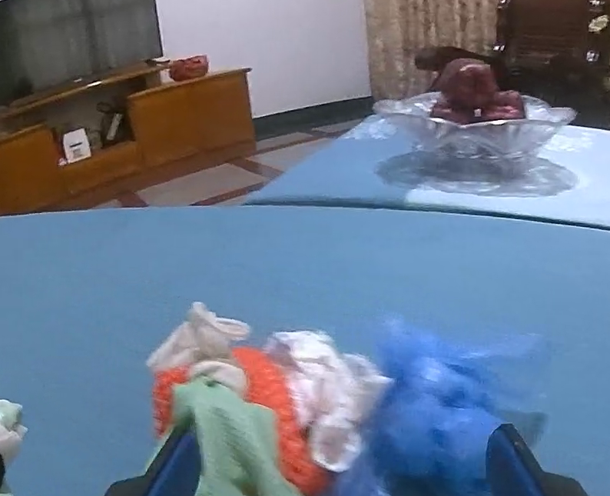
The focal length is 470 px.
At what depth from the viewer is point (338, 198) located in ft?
1.831

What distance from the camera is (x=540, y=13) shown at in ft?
7.287

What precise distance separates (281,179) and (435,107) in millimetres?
239

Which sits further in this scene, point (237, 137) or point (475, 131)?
point (237, 137)

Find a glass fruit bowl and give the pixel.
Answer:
[474,129]

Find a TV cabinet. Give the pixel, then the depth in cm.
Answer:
(90, 152), 263.1 cm

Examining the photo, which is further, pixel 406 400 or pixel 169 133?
pixel 169 133

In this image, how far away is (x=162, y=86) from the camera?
2703 mm

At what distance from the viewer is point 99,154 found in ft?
8.603

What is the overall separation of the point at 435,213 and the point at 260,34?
10.636ft

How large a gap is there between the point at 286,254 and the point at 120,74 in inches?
106.54

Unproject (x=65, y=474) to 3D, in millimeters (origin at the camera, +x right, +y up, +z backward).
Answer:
(-140, -123, -222)

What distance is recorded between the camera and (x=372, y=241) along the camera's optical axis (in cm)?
43.7

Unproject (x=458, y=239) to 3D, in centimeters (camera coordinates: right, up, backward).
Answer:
(14.1, 1.0, -42.2)

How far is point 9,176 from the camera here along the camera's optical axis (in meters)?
2.313

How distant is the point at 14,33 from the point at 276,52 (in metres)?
1.920

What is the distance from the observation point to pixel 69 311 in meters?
0.396

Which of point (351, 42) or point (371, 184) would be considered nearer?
point (371, 184)

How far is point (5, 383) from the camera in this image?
307 mm
